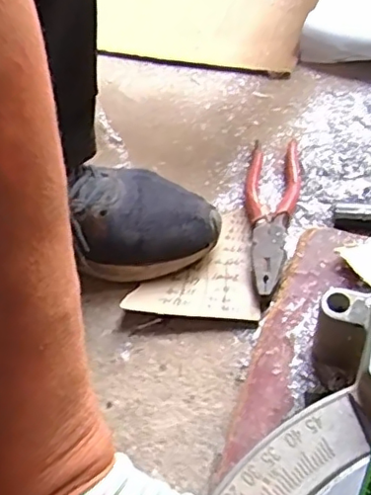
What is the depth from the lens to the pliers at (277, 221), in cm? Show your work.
Opposite edges: (295, 140), (262, 307)
Physical size parallel to the image plane: about 16.3 cm
Apparent size = sqrt((295 - 262)^2 + (307 - 140)^2) = 170 px
Focal length: about 590 px
Depth = focal length * physical size / apparent size = 590 * 16.3 / 170 = 56.6 cm
